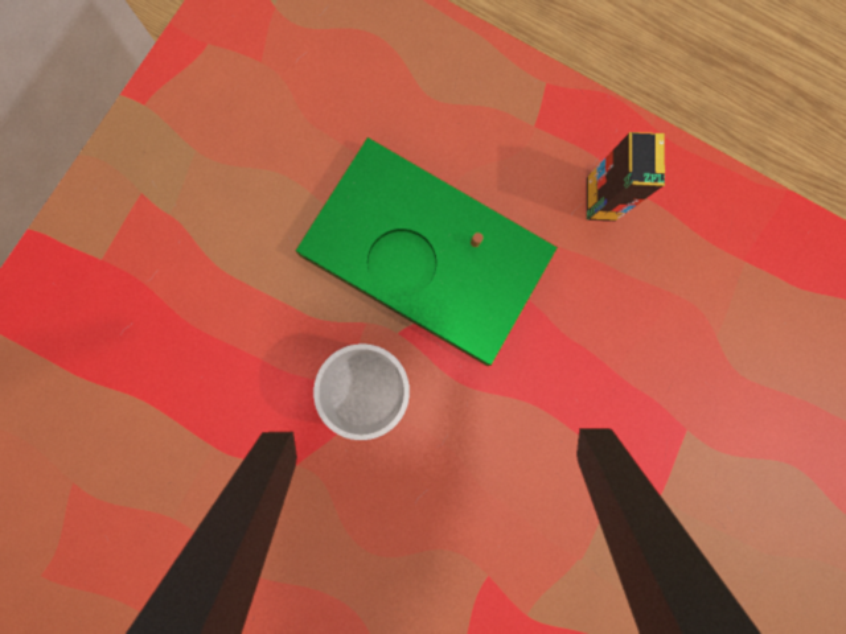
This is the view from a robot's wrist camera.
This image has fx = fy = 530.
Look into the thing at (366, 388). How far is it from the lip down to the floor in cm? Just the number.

3.3

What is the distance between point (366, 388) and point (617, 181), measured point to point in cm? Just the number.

18.2

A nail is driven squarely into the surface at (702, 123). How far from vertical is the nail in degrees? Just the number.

0

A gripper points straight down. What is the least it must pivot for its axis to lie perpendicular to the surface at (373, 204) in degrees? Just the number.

0

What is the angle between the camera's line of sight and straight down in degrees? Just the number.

7

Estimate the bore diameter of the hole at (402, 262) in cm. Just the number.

4.1

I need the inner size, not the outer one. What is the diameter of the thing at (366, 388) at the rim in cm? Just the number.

4.5

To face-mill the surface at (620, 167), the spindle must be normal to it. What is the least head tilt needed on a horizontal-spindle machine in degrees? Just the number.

0

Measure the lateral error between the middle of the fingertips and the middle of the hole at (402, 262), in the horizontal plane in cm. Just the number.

8.3

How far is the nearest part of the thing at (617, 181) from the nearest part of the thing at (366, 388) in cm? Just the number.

14.9

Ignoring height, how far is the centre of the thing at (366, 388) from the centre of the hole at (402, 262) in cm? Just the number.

7.7

